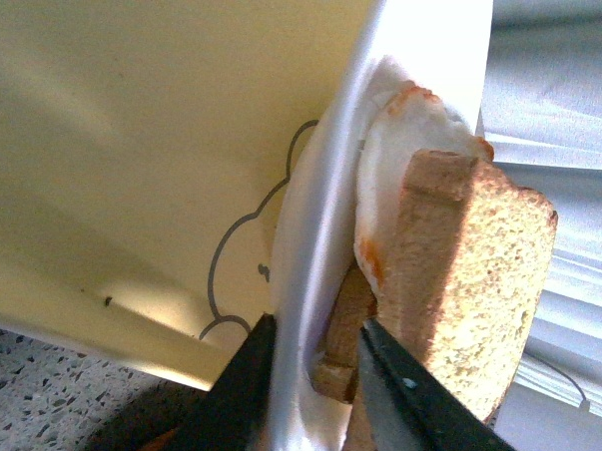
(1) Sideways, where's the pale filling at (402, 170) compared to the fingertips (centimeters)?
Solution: Right: 2.5 cm
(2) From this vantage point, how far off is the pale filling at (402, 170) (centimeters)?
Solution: ~11.2 cm
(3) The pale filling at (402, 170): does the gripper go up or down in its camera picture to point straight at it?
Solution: Up
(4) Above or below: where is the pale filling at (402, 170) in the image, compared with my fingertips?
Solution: Above
